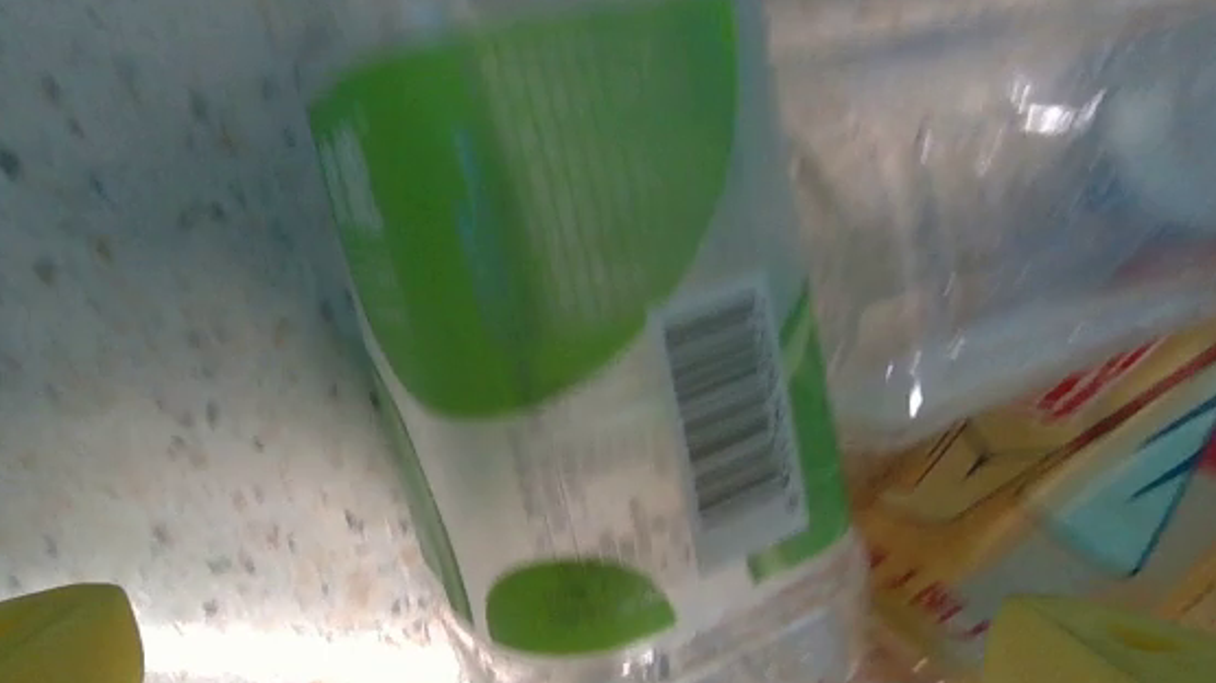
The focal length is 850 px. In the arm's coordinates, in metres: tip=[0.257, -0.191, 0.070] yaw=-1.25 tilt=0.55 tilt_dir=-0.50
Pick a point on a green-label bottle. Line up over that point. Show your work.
Green-label bottle: at (569, 388)
Where the gripper would land: (530, 604)
Offset right in the picture ≈ 0.003 m
Offset up in the picture ≈ 0.026 m
Picture right, in the arm's axes = (cos(yaw), sin(yaw)) = (cos(-1.25), sin(-1.25)) = (0.315, -0.949)
Picture up, in the arm's axes = (-sin(yaw), cos(yaw)) = (0.949, 0.315)
Move = offset right * picture right + offset up * picture up = 0.003 * (0.315, -0.949) + 0.026 * (0.949, 0.315) = (0.026, 0.005) m
Target = tip + move = (0.257, -0.191) + (0.026, 0.005) = (0.283, -0.186) m
Length of the move = sqrt(0.026^2 + 0.005^2) = 0.026 m
Lined up already (within 0.02 m)? 0.026 >= 0.02, so no
